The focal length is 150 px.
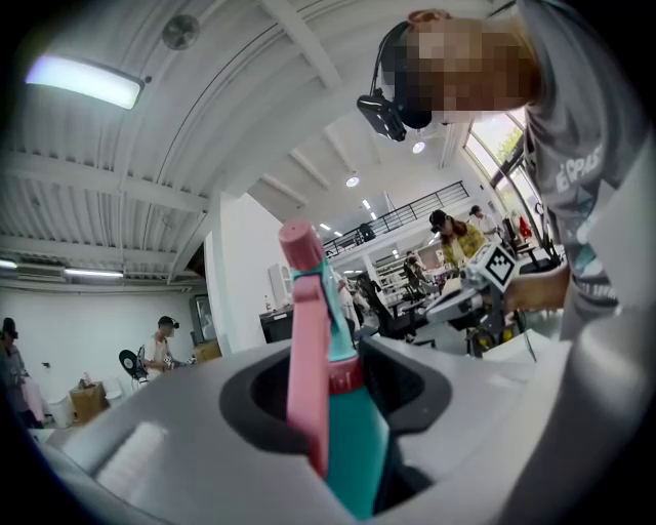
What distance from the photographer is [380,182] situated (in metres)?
6.552

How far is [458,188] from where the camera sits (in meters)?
5.117

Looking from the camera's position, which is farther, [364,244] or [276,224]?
[364,244]

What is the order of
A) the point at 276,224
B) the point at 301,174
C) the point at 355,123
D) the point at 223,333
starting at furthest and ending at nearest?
the point at 301,174 → the point at 355,123 → the point at 276,224 → the point at 223,333

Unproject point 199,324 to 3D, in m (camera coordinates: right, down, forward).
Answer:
(-2.307, 1.104, 2.128)

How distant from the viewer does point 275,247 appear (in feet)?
10.569

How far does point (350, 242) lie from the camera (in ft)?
24.599

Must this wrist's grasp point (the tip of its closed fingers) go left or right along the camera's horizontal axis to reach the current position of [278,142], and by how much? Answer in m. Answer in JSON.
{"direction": "left", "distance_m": 0.455}

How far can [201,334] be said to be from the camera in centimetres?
209.1

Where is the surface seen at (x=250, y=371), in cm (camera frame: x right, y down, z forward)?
(-4.1, 5.7, 6.5)

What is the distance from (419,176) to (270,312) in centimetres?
761.3

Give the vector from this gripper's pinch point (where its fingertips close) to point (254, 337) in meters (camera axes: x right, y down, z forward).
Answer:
(-0.641, 0.581, 1.028)

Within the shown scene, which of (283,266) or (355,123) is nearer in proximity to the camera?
(283,266)

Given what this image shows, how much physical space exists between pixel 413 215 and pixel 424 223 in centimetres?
59.8

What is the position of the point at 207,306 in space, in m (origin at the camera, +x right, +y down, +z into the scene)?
(-2.203, 0.793, 2.287)

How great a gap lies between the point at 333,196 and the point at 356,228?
6.512ft

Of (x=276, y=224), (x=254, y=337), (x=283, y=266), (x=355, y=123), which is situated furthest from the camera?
(x=355, y=123)

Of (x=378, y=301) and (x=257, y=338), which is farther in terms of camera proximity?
(x=378, y=301)

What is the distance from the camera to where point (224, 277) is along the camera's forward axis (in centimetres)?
114.9

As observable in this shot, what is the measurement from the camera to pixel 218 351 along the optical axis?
1669 millimetres

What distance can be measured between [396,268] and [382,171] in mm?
4575

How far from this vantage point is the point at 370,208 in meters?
7.026

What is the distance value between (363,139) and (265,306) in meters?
6.576

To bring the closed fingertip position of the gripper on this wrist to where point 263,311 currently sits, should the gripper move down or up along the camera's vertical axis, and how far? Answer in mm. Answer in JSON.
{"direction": "down", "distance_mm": 592}

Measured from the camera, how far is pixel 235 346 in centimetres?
105.6

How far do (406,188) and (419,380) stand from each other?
7697 millimetres

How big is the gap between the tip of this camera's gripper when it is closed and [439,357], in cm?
6.7
